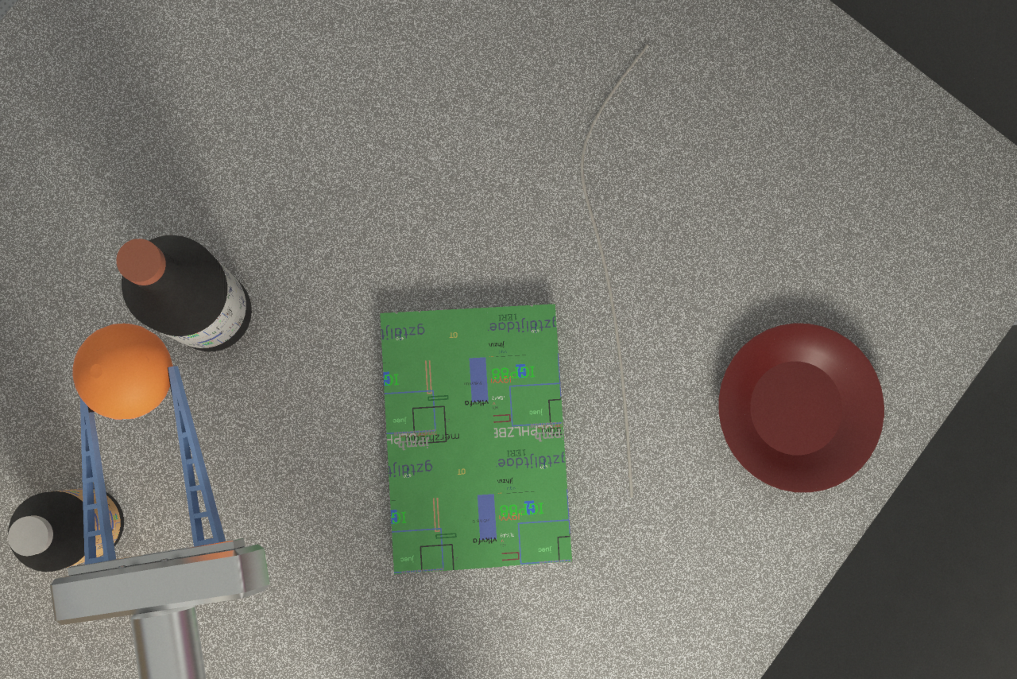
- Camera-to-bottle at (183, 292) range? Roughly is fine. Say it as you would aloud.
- ninety-two centimetres
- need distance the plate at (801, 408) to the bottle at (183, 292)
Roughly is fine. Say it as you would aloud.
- fifty-nine centimetres
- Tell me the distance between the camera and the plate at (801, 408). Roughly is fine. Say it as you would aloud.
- one hundred eighteen centimetres
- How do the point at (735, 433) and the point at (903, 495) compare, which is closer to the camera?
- the point at (735, 433)
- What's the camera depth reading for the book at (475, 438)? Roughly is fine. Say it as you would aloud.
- one hundred fourteen centimetres
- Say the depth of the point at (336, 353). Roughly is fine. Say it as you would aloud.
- one hundred fifteen centimetres
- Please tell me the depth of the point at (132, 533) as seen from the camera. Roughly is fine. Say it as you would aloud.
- one hundred twelve centimetres
